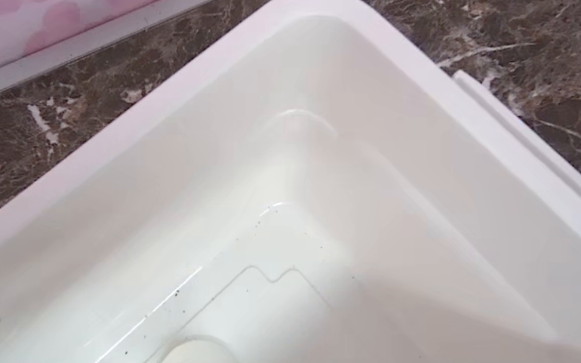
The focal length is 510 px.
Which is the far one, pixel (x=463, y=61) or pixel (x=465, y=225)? pixel (x=463, y=61)
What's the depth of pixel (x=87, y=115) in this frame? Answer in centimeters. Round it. ~38cm
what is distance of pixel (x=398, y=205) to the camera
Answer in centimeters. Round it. ~27cm
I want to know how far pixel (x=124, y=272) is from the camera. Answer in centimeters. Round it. ~26cm
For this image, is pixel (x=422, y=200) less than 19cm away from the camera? no
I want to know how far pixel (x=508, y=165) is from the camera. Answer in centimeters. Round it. ~20cm
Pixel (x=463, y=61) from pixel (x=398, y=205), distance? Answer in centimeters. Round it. ~21cm
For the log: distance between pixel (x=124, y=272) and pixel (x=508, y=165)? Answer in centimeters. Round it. ~19cm
